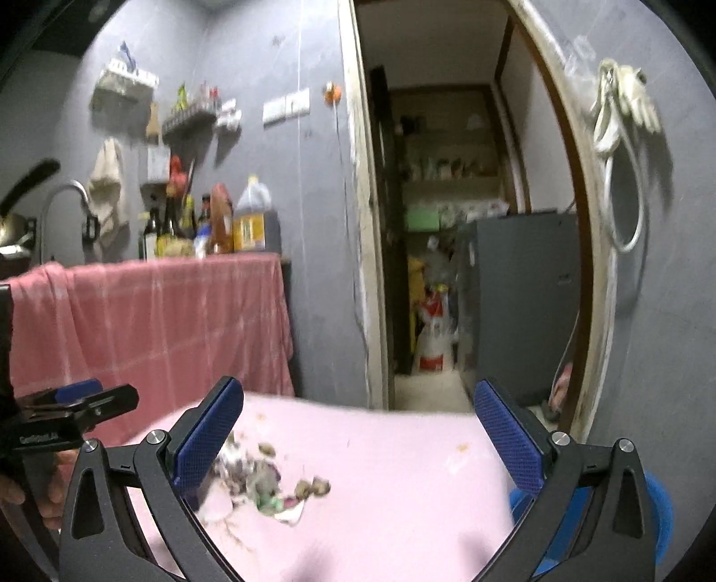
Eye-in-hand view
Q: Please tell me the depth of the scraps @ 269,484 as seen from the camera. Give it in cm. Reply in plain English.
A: That's 19.9 cm.
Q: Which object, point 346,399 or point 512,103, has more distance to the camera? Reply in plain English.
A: Point 512,103 lies farther out.
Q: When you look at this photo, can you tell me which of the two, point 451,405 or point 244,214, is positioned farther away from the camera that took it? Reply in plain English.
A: That would be point 451,405.
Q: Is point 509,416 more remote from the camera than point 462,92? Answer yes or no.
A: No
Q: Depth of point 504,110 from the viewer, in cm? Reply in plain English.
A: Close to 142.8 cm.
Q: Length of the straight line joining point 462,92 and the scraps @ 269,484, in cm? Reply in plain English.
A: ~245.3 cm
